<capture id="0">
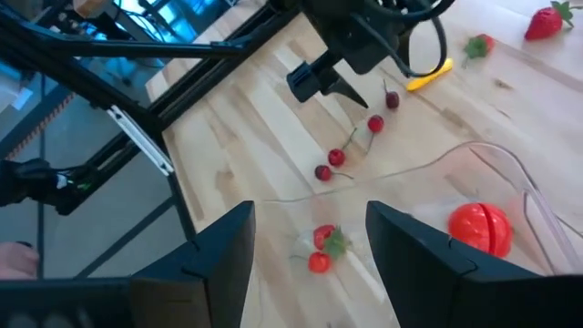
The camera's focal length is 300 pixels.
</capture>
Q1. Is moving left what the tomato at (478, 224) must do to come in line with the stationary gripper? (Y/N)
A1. Y

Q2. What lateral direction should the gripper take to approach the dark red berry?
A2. right

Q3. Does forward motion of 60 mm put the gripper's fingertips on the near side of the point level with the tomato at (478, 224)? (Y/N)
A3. Y

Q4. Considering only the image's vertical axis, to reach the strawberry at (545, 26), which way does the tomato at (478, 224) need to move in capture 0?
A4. up

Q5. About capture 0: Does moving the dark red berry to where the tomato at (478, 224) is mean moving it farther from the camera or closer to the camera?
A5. closer

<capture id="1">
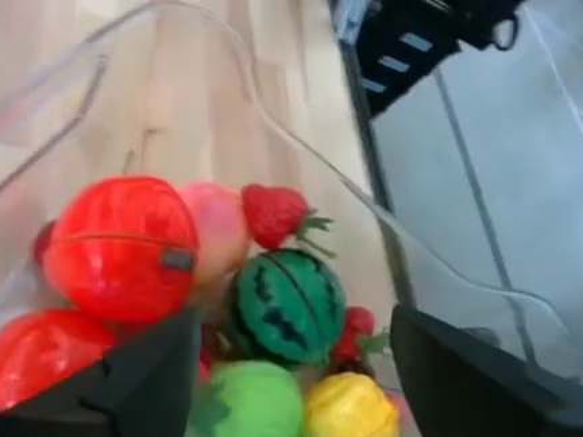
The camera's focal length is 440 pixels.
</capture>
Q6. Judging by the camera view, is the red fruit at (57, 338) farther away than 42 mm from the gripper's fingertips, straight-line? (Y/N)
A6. Y

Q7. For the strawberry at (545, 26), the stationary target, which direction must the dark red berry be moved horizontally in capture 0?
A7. right

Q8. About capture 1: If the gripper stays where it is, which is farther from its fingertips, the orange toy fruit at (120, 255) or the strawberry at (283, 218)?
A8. the strawberry

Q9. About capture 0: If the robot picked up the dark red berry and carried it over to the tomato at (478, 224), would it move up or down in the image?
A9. down

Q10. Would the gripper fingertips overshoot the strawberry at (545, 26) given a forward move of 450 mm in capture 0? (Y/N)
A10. Y

